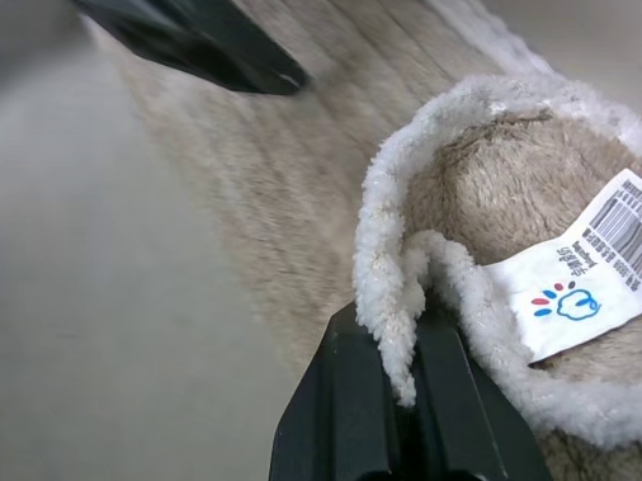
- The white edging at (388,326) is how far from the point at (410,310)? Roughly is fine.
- 7 mm
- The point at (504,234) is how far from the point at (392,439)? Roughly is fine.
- 60 mm
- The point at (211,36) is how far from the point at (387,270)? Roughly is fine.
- 54 mm
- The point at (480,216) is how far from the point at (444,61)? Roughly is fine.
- 69 mm
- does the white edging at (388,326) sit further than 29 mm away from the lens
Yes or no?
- yes
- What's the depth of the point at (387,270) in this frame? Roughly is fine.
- 77 mm
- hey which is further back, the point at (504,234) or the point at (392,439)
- the point at (504,234)
